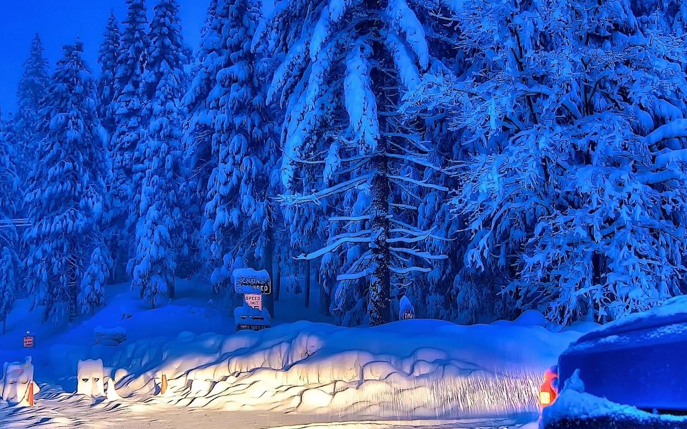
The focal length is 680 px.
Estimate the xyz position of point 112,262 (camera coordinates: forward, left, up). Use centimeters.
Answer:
(4255, 1448, -295)

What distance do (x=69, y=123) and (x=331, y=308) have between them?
23.8 meters

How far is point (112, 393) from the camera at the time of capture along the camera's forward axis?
44.7 ft

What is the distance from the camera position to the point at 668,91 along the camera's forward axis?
13.7 metres

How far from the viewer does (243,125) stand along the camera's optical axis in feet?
101

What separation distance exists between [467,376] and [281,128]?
10.8 meters

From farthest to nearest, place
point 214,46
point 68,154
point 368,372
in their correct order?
point 68,154 > point 214,46 > point 368,372

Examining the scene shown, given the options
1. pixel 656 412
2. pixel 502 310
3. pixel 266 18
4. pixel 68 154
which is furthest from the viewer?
pixel 68 154

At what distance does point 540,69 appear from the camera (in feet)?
44.2

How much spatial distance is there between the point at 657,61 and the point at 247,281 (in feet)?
43.5

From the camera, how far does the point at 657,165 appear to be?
516 inches

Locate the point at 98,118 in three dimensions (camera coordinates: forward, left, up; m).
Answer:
(43.05, 15.72, 6.23)

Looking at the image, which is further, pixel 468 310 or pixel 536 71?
pixel 468 310

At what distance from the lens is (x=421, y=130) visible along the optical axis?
18217 mm

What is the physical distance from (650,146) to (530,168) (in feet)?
8.97

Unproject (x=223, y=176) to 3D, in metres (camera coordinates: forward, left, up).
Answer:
(30.57, 5.45, 1.76)

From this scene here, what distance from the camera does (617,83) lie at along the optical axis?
13.6 metres

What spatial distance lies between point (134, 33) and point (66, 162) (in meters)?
8.58

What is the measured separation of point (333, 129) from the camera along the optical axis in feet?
57.7

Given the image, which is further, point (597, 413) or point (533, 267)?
point (533, 267)

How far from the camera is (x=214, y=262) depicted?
35444 millimetres

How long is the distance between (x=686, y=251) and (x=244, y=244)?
20453 millimetres

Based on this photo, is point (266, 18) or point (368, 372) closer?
point (368, 372)
